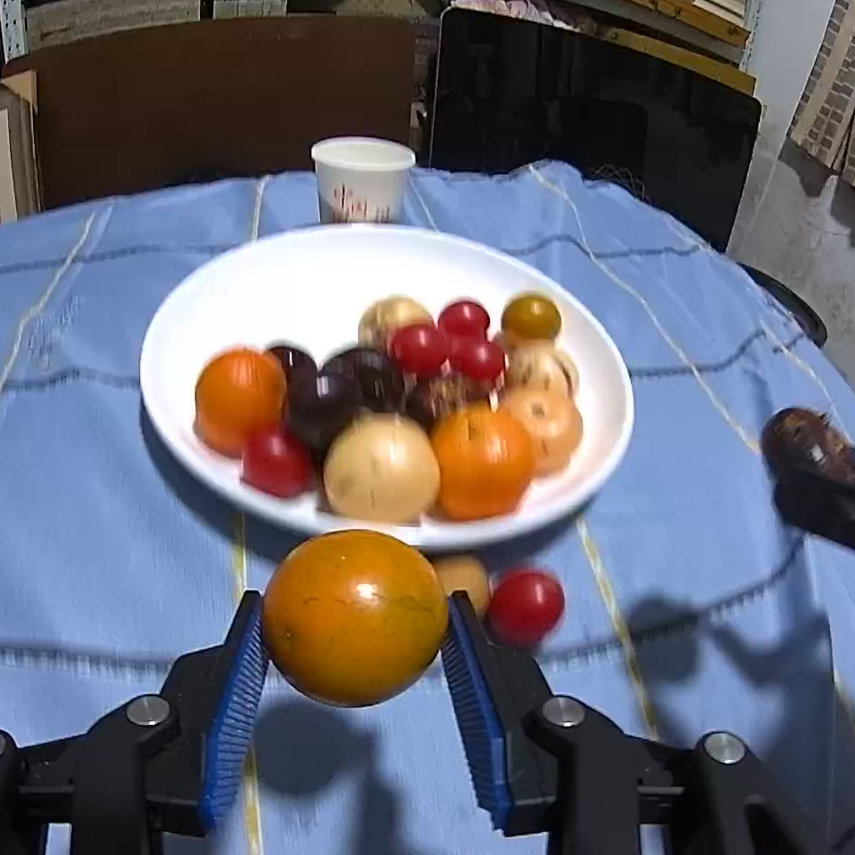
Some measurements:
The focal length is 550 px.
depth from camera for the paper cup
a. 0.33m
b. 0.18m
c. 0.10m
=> a
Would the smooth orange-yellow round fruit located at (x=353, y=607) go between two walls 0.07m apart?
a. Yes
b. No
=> a
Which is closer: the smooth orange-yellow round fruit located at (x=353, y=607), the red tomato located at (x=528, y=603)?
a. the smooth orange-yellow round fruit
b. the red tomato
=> a
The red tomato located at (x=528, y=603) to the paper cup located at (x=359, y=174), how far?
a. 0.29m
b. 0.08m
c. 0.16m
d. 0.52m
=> a
